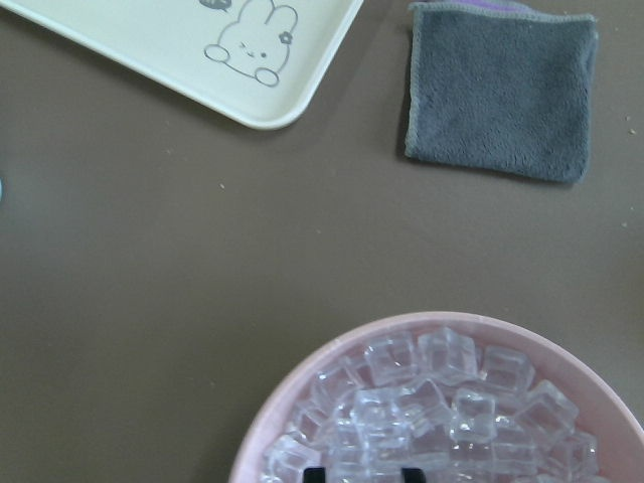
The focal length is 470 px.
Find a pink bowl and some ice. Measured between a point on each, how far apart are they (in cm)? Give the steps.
Pink bowl: at (607, 418), depth ≈ 21.7 cm
Ice: at (448, 352), depth ≈ 23.2 cm
Difference across the image ≈ 7.6 cm
Depth difference = 23.2 − 21.7 = 1.5 cm
Total distance = √(difference across the image² + depth difference²) = √(7.6² + 1.5²) = 7.7 cm
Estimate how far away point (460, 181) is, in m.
0.325
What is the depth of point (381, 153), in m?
0.329
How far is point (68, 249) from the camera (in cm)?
32.1
